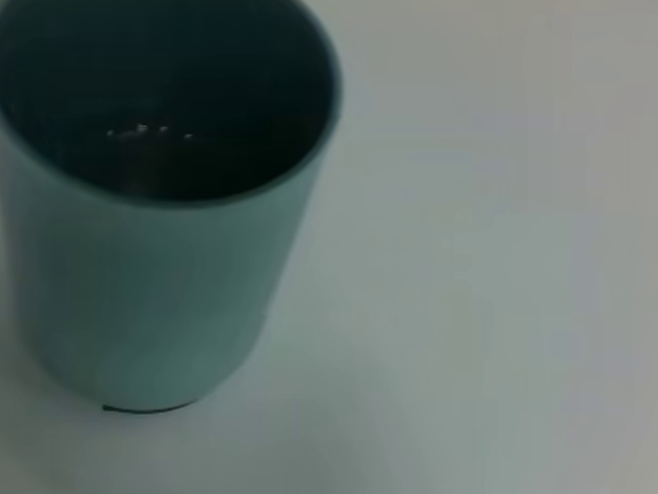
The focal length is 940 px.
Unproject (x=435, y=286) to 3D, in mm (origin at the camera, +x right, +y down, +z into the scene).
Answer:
(34, 13, 303)

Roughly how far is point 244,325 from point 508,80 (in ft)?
0.55

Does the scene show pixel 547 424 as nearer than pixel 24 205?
No

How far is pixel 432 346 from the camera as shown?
292 mm

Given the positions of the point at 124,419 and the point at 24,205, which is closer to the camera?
the point at 24,205

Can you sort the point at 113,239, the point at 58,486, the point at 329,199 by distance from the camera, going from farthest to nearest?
the point at 329,199, the point at 58,486, the point at 113,239

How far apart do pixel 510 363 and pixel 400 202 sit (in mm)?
64

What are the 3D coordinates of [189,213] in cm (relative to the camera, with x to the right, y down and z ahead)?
(-2.5, -0.6, 16.9)

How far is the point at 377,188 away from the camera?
317 mm

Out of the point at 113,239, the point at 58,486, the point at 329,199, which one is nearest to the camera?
the point at 113,239

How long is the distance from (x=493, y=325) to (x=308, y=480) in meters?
0.08

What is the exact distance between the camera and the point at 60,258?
185mm

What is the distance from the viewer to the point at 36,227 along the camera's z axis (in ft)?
0.59

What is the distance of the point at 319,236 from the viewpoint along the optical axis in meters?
0.30

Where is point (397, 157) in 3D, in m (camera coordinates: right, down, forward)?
(0.023, -0.030, 0.324)

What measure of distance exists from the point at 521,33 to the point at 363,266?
125 mm

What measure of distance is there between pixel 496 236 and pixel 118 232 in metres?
0.17

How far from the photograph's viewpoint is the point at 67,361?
0.747ft

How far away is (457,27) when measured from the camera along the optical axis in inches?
14.23

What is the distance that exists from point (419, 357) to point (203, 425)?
71 mm

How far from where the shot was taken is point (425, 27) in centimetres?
35.7

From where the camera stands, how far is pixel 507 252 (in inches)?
12.41

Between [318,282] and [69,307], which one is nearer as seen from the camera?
[69,307]
